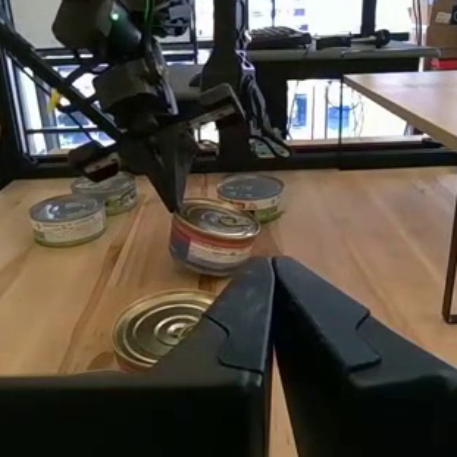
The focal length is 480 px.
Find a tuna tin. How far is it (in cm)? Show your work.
Pixel: (66, 215)
Opposite edges: (33, 226), (103, 214)
Size in the image = √((103 − 33)² + (226 − 214)²) = 71 px
True size ≈ 7.6 cm
Depth = focal length × true size / size in the image = 480 × 7.6 / 71 = 51.4 cm
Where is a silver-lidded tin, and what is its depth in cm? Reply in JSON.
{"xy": [112, 191], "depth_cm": 61.6}
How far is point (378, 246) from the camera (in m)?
0.506
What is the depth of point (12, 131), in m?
0.752
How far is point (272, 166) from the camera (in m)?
0.765
